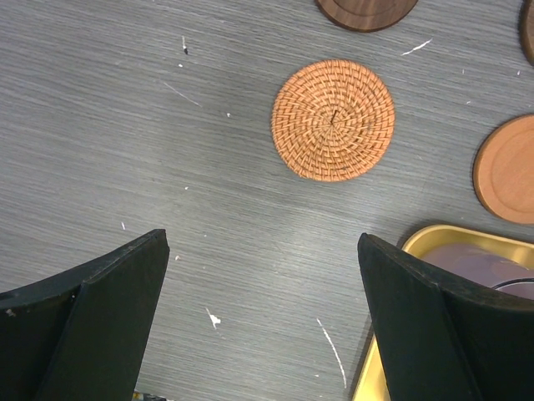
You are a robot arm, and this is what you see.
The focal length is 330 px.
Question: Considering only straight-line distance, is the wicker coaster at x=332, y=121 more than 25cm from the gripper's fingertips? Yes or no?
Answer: no

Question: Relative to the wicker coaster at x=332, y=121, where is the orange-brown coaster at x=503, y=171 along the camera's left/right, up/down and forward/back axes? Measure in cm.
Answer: right by 14.1; down by 4.0; forward by 0.1

